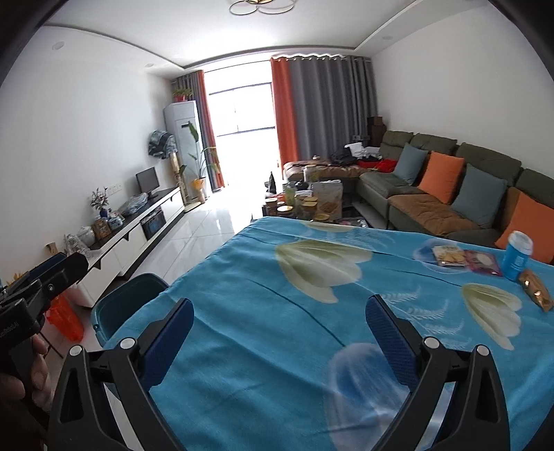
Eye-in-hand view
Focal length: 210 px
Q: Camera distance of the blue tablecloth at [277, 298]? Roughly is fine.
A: It's about 27 centimeters away.
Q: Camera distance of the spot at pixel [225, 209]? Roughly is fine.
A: It's about 279 centimeters away.
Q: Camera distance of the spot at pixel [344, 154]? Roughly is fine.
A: It's about 256 centimeters away.
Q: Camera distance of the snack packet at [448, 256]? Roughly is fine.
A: It's about 28 centimeters away.
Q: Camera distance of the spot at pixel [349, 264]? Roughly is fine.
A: It's about 31 centimeters away.
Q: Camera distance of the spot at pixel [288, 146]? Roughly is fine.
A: It's about 338 centimeters away.
